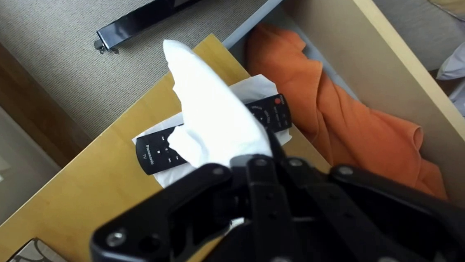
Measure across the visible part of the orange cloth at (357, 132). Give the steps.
Physical size ~ 54.9 cm
Opposite edges: (246, 48), (446, 199)
Apparent size = sqrt((446 - 246)**2 + (199 - 48)**2) = 251 px
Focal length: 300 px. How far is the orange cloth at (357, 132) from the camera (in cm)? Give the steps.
Distance from the camera = focal length * physical size / apparent size = 300 * 54.9 / 251 = 65.6 cm
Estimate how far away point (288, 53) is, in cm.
62.5
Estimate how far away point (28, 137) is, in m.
1.087
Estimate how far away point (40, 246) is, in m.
0.364
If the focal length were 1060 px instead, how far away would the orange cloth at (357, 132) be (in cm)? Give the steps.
Distance from the camera = focal length * physical size / apparent size = 1060 * 54.9 / 251 = 231.8 cm
